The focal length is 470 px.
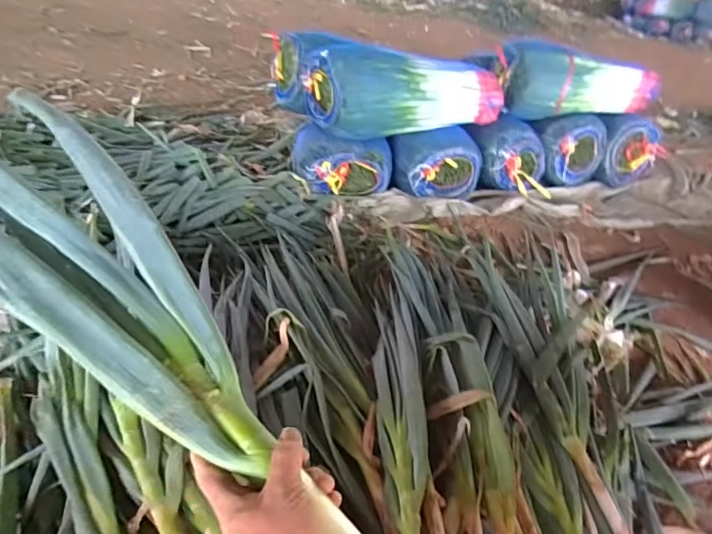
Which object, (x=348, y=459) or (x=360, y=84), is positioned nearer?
(x=348, y=459)

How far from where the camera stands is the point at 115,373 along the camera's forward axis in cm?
39.0

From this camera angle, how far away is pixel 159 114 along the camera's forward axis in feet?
7.88

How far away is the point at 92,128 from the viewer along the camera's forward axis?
1894mm

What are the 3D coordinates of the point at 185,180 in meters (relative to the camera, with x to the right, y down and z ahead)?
(-0.555, -0.283, 1.592)

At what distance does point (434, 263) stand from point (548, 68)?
100.8 cm

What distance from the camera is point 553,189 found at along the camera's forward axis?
1975mm

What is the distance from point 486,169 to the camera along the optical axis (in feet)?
5.90

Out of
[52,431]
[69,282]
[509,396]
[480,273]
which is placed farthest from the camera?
[480,273]

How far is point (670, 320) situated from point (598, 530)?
91.5cm

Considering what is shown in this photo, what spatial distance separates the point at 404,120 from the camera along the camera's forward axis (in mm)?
1614

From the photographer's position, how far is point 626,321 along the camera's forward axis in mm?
1366

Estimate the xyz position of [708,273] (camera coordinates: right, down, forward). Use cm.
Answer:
(129.4, 2.4, 162.2)

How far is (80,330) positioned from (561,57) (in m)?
1.91

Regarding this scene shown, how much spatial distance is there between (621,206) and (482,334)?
1422mm

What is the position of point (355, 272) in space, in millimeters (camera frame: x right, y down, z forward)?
(2, 17, 1423)

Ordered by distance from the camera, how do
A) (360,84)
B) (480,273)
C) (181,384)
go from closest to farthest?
(181,384) → (480,273) → (360,84)

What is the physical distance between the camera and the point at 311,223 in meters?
1.59

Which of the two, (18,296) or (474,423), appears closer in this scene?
(18,296)

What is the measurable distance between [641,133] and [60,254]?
222.6 centimetres

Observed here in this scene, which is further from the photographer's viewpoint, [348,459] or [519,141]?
[519,141]

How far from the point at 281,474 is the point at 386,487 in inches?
17.97

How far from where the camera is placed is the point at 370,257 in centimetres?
149.8
